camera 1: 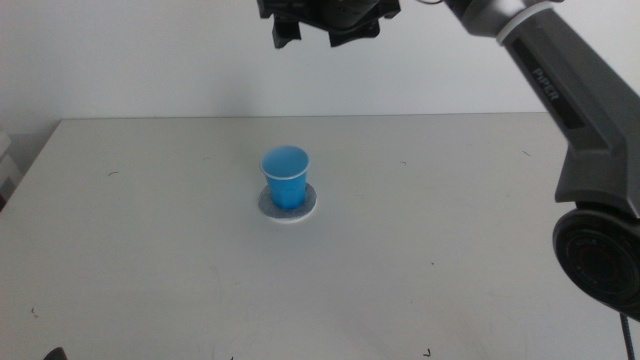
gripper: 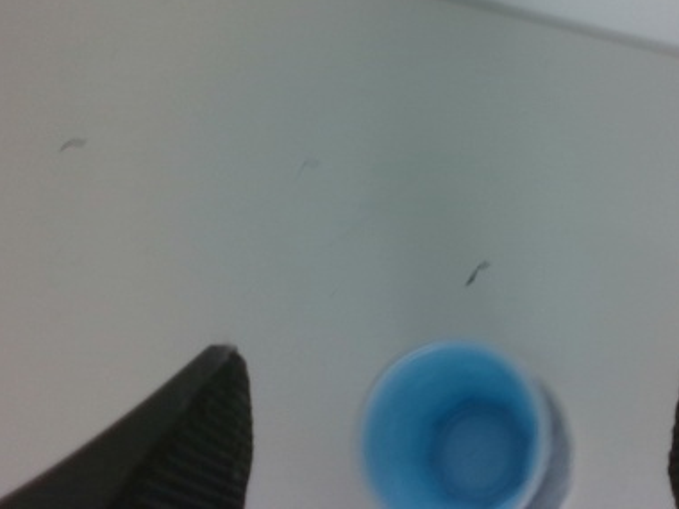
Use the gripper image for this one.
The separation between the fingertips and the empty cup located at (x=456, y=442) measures 25.0 cm.
